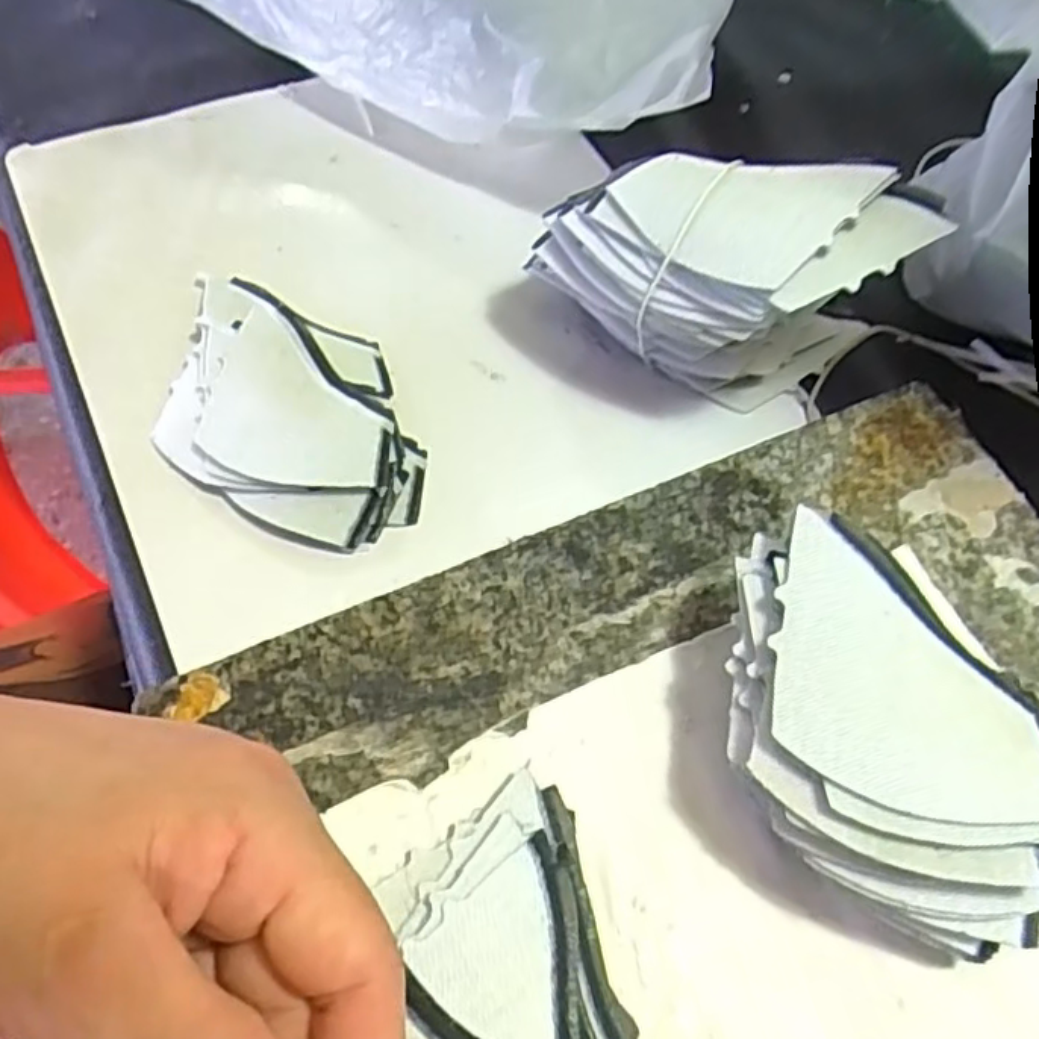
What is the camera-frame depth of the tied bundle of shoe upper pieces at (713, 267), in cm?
32.4
